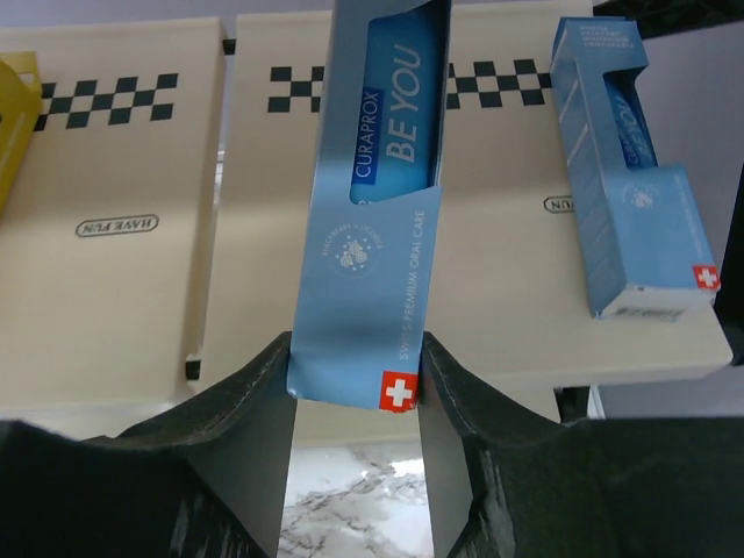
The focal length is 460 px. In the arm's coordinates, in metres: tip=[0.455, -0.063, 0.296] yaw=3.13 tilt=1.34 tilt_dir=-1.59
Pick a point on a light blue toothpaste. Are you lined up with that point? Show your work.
Light blue toothpaste: pixel (376, 209)
Spot straight below the gripper: (356, 341)
Error right in the image ≈ 0.007 m
Error up in the image ≈ 0.026 m
Image right, in the arm's axes = (cos(yaw), sin(yaw)) = (cos(3.13), sin(3.13)) = (-1.000, 0.012)
Image up, in the arm's axes = (-sin(yaw), cos(yaw)) = (-0.012, -1.000)
Move = error right × image right + error up × image up = 0.007 × (-1.000, 0.012) + 0.026 × (-0.012, -1.000) = (-0.007, -0.026) m
Target = tip + move = (0.455, -0.063) + (-0.007, -0.026) = (0.448, -0.089) m
Length of the move = √((-0.007)² + (-0.026)²) = 0.027 m
Lined up (within 0.02 m)? 0.027 ≥ 0.02, so no
